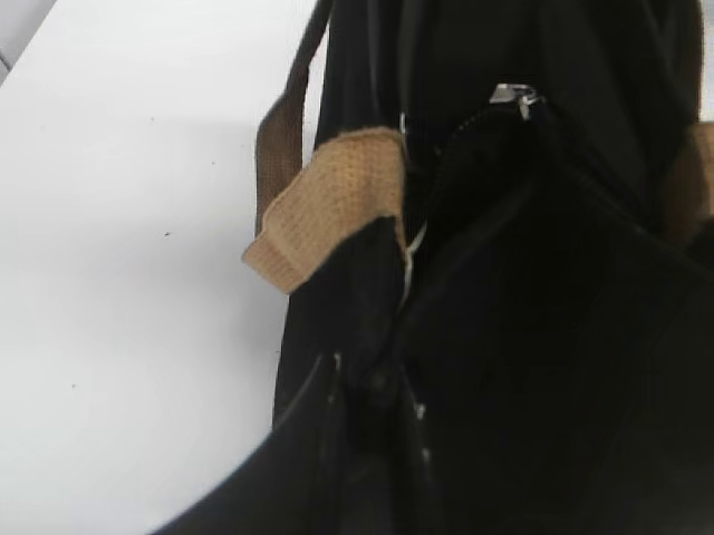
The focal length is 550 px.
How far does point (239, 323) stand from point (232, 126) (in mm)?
104

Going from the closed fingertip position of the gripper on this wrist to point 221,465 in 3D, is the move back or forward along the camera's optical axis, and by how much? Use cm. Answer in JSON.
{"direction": "forward", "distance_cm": 7.9}

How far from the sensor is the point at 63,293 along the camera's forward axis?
0.758 ft

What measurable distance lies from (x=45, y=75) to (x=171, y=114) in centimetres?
7.6

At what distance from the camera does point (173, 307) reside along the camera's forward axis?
0.227 metres

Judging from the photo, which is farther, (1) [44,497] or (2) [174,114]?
(2) [174,114]

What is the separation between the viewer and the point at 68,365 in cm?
21.7

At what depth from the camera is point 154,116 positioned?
0.275 metres

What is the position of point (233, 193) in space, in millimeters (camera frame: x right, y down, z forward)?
(-58, -27, 253)

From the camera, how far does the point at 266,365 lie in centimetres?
21.5

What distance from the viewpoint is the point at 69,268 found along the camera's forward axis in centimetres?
23.6

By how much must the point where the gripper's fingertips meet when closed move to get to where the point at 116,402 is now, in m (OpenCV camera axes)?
(-0.095, 0.025, 0.089)

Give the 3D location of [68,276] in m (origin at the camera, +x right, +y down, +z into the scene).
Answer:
(-0.124, 0.011, 0.234)

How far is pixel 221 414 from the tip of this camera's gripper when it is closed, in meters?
0.106

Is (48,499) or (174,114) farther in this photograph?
(174,114)

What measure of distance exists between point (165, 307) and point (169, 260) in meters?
0.022

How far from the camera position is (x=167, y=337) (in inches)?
8.71

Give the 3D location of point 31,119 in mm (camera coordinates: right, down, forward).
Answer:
(-164, -66, 276)

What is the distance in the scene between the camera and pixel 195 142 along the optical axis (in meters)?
0.267

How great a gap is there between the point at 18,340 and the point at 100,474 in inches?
2.65

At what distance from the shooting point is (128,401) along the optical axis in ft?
0.688

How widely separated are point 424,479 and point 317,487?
1.4cm

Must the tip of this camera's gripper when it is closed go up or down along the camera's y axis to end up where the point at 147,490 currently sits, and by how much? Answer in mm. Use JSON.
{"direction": "down", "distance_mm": 52}
